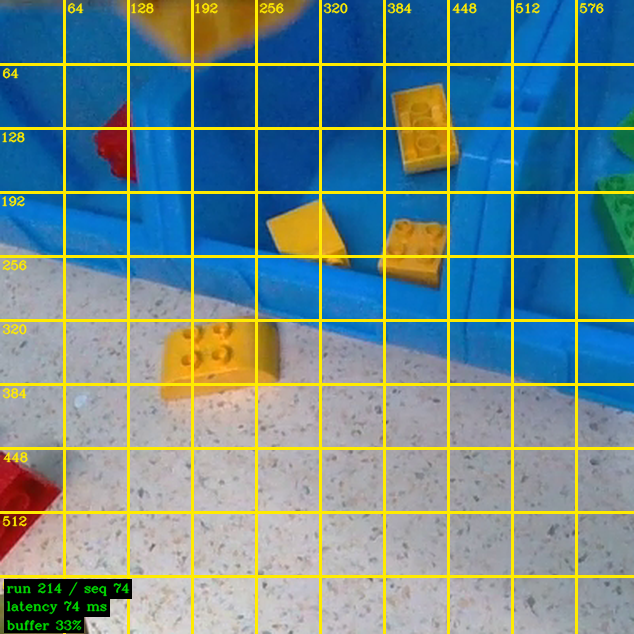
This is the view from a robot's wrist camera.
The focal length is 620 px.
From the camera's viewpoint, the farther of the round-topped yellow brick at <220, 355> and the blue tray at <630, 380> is the round-topped yellow brick.
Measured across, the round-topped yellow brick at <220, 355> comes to 3cm.
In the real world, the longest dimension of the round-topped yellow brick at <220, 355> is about 6cm.
